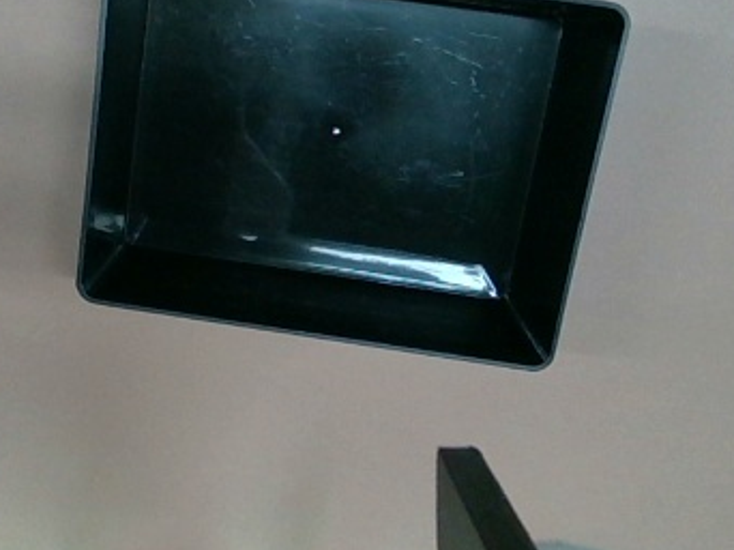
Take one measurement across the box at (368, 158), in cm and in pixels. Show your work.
True size ≈ 32.4 cm
Opposite edges: (92, 120), (588, 189)
Apparent size = sqrt((588 - 92)^2 + (189 - 120)^2) = 501 px
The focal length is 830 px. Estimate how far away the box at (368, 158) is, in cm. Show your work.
Distance = focal length * true size / apparent size = 830 * 32.4 / 501 = 53.7 cm
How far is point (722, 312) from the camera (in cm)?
62.9
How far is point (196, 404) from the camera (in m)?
0.683
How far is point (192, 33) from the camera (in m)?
0.618
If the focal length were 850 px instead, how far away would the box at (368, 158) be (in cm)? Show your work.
Distance = focal length * true size / apparent size = 850 * 32.4 / 501 = 55.0 cm
